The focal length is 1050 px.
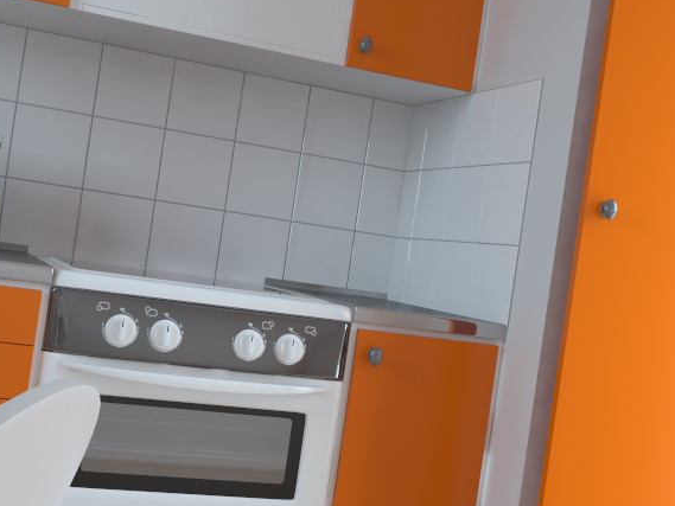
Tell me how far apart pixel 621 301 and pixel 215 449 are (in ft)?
2.83

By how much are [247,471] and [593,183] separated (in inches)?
35.5

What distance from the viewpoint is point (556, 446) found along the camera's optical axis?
208 cm

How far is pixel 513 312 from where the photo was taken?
2.31 meters

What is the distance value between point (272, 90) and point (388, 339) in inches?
35.2

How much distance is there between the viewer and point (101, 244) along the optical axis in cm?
266

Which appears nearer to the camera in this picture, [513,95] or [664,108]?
[664,108]

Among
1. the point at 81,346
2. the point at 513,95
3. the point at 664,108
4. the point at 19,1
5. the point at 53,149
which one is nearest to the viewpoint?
the point at 81,346

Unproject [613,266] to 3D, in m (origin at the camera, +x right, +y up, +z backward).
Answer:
(0.55, -0.03, -2.10)

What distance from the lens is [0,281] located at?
1.95 metres

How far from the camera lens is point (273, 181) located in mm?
2818

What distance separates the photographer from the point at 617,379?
211 cm

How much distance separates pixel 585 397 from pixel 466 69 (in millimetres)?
916

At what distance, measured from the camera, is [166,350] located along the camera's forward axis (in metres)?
2.04

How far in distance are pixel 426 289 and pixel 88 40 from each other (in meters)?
1.07

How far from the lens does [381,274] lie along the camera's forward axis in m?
2.94

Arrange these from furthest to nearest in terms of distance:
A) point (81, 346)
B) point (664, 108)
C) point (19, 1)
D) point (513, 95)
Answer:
point (513, 95) > point (19, 1) > point (664, 108) > point (81, 346)

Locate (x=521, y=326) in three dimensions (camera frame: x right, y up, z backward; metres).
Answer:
(0.40, -0.16, -2.27)

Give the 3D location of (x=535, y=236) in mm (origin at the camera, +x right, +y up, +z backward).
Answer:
(425, 36, -2267)

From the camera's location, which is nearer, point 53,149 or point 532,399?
point 532,399

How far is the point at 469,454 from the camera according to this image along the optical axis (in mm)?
2302

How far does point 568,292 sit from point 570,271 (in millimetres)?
117
